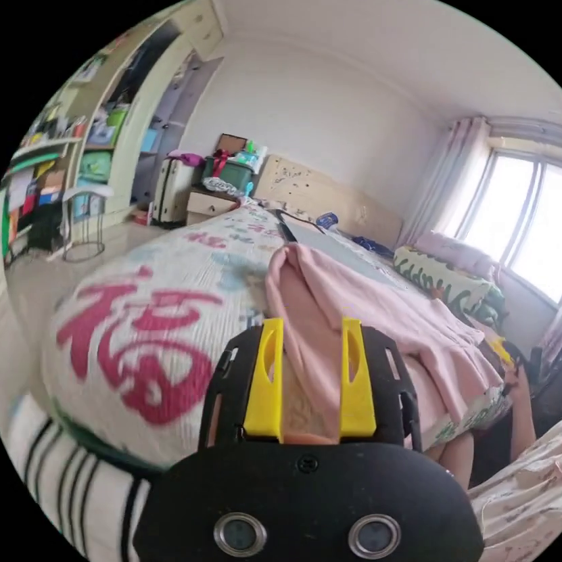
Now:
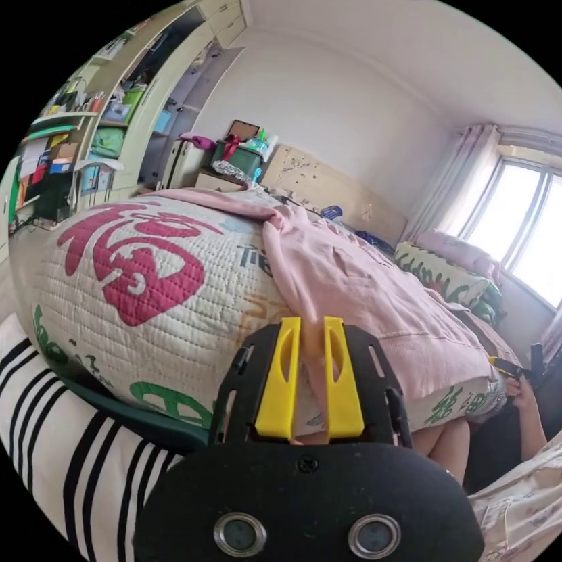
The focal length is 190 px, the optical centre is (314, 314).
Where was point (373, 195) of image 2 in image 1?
[367, 199]
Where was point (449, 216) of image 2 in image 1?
[445, 216]
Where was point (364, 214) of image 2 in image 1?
[360, 219]
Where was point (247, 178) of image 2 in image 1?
[239, 193]
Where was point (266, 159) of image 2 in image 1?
[256, 172]
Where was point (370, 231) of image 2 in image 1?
[368, 236]
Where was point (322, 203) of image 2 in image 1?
[317, 212]
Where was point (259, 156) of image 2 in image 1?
[249, 169]
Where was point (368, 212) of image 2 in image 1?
[364, 217]
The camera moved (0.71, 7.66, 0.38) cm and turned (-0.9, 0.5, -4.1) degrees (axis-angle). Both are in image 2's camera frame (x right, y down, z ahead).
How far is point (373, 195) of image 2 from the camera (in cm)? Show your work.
In image 1: (367, 199)
Lens distortion: too large to triangulate
Estimated depth ≈ 196.9 cm
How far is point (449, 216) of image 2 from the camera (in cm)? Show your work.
In image 1: (445, 216)
Lens distortion: too large to triangulate
Estimated depth ≈ 150.3 cm
